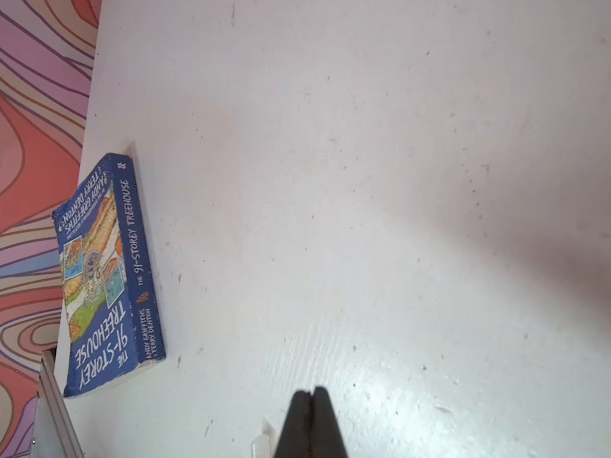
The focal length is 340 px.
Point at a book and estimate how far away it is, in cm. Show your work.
Pixel: (107, 282)
Edge pixels: (100, 160), (115, 378)
Size in the image = sqrt((115 - 100)^2 + (378 - 160)^2) = 219 px
Real size: about 19.8 cm
Depth = focal length * real size / size in the image = 340 * 19.8 / 219 = 30.7 cm
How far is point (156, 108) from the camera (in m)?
0.333
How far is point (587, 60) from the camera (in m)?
0.120
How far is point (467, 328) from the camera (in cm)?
14.2
